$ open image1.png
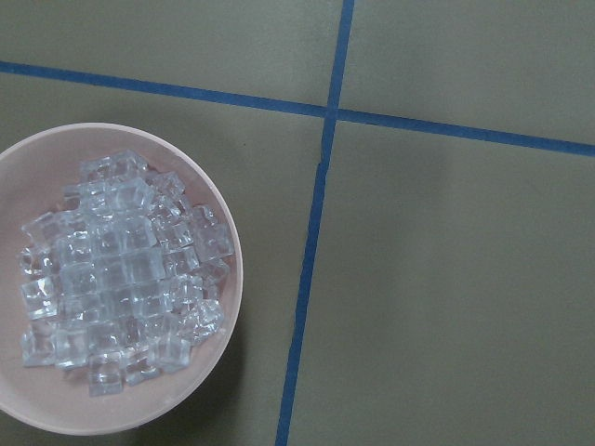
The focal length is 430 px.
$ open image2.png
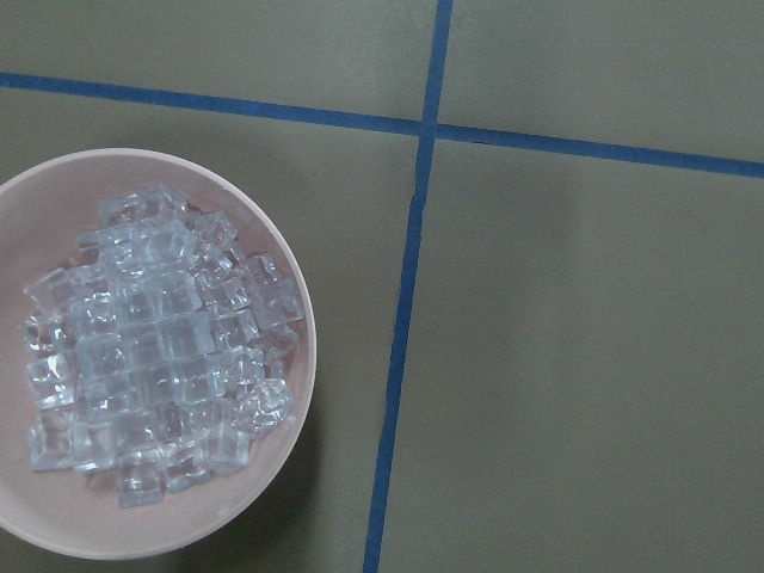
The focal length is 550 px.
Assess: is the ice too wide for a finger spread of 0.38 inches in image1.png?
Yes.
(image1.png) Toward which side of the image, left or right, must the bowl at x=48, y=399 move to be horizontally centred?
right
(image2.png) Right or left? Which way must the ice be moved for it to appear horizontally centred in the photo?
right
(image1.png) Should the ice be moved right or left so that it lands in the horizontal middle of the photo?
right
